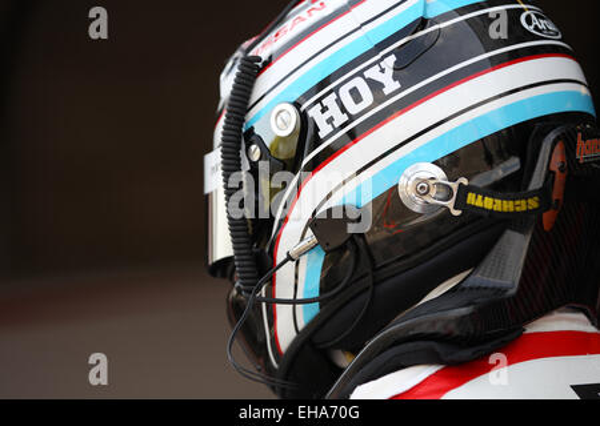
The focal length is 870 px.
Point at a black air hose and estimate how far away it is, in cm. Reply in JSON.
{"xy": [235, 165], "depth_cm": 67.1}
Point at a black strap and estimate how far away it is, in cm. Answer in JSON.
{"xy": [504, 201], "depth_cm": 60.3}
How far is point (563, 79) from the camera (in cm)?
64.0
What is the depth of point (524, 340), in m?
0.611
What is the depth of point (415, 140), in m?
0.619
